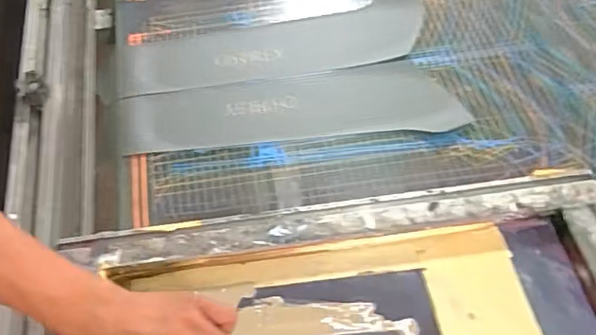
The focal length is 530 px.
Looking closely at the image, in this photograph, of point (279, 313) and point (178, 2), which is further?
point (178, 2)

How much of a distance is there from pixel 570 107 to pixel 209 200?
44.7cm

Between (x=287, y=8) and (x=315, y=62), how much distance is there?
10.5 centimetres

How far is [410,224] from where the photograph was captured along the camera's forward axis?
1.906ft

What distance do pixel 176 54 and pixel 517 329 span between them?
505mm

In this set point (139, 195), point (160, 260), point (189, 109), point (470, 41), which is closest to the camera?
point (160, 260)

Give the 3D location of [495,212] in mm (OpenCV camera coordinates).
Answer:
(198, 44, 592)

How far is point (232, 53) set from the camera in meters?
0.707

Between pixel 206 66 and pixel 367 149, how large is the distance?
0.774 ft

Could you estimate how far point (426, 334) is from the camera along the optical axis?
0.553 meters

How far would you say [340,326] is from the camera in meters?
0.549

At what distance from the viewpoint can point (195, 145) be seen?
0.639 metres

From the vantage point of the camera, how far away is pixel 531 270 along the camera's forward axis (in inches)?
23.27

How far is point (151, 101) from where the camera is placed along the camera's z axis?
2.186 ft

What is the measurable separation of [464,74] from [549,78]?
0.330 ft

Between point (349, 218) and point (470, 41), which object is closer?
point (349, 218)

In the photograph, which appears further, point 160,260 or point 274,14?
point 274,14

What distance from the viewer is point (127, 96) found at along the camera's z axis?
0.667 m

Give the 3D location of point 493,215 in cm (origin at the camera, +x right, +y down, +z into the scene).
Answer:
(19.6, 4.7, 59.2)

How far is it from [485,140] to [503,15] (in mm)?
214

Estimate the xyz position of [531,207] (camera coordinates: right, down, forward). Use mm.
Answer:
(235, 39, 598)

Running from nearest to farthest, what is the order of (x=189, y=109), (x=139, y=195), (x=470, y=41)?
(x=139, y=195) < (x=189, y=109) < (x=470, y=41)

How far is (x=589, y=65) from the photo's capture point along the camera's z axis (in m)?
0.734
